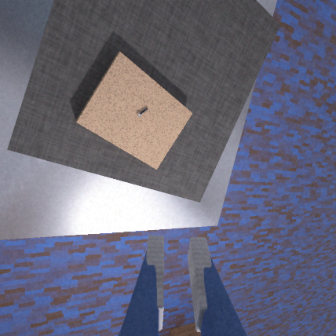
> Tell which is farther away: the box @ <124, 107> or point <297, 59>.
point <297, 59>
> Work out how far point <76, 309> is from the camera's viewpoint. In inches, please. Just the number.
47.6
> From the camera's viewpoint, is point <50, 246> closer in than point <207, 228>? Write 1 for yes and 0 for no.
1
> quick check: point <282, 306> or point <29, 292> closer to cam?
point <29, 292>
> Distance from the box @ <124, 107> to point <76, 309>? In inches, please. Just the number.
53.4
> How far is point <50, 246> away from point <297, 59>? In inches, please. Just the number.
71.5
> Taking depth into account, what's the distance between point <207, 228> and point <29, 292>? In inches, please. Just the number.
43.1
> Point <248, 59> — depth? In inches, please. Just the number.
17.3
